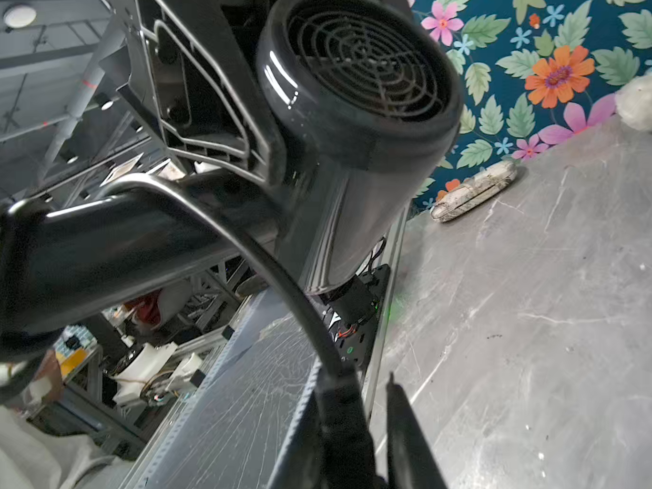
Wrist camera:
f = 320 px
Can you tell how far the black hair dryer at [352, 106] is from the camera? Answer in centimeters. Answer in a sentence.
I'd estimate 9.0 centimeters.
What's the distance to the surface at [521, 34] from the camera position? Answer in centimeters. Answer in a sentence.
The depth is 49.6 centimeters.
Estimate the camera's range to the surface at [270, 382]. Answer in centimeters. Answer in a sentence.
The camera is 58.3 centimeters from the surface at [270, 382].
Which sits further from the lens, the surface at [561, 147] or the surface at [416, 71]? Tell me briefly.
The surface at [561, 147].
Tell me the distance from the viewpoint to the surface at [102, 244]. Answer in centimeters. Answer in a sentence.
I'd say 10.8 centimeters.
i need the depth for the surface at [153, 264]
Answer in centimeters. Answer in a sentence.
I'd estimate 11.6 centimeters.
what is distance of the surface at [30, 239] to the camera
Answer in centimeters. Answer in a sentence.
It's about 10.2 centimeters away.
